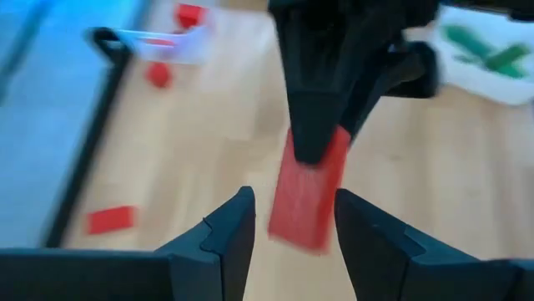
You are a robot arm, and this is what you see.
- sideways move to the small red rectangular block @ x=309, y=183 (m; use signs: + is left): -0.01
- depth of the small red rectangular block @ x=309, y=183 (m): 0.13
